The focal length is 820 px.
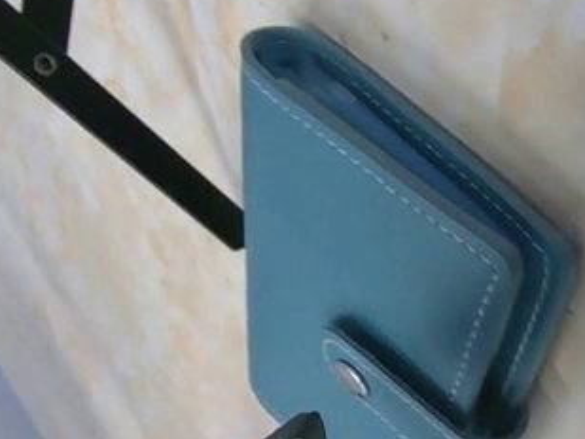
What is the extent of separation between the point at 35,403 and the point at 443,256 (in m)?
0.692

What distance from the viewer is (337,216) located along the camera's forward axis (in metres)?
0.157

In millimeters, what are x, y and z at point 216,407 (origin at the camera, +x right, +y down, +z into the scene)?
(-29, 75, 336)

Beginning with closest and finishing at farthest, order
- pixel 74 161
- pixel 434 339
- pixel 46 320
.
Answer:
pixel 434 339 < pixel 74 161 < pixel 46 320

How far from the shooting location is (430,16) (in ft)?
0.456

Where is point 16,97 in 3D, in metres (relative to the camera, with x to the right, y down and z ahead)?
(-0.107, -0.047, 0.369)

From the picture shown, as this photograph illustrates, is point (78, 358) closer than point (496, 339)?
No

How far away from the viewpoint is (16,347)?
696 millimetres

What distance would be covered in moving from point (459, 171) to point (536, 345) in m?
0.033

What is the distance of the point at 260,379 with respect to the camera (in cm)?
22.1

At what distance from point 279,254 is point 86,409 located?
0.429 meters

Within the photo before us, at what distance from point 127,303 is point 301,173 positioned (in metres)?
0.229

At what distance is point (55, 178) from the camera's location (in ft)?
1.236

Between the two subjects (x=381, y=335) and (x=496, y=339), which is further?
(x=381, y=335)

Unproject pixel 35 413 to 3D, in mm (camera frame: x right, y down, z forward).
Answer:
(-226, 177, 794)

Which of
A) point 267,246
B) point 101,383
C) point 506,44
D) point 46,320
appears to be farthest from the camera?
point 46,320

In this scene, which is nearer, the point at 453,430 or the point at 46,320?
the point at 453,430

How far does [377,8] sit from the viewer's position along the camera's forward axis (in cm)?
15.0

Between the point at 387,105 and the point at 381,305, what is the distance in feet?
0.124

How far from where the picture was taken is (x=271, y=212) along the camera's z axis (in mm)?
177

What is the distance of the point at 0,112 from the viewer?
1.325ft

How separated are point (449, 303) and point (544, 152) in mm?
31

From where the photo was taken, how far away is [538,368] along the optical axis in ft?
0.473
